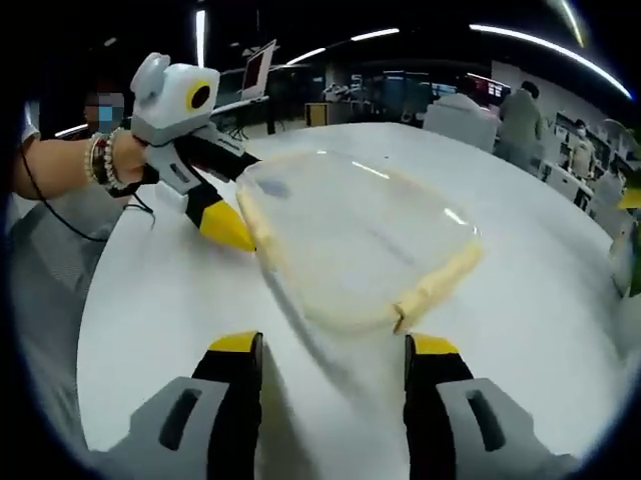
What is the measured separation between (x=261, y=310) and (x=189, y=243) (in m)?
0.139

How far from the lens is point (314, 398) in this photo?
9.8cm

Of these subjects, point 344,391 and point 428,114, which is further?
point 428,114

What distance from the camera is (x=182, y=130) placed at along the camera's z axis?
0.137m

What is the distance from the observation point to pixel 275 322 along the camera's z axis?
0.459 ft

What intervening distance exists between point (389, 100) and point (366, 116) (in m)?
0.757

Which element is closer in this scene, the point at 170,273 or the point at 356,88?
the point at 170,273

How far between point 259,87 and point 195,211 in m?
0.763

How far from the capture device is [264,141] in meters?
0.618

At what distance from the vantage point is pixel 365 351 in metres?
0.122

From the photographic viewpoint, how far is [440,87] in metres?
3.455

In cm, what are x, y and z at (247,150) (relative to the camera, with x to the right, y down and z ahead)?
(-22.9, -26.4, 53.2)

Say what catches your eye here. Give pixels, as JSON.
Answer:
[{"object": "container", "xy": [357, 234]}]

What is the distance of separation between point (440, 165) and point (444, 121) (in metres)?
0.960

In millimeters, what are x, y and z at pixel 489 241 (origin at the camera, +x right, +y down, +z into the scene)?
(193, -2, 202)

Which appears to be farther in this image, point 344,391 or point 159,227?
point 159,227

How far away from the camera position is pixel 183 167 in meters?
0.136

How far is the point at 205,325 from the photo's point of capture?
0.439 ft
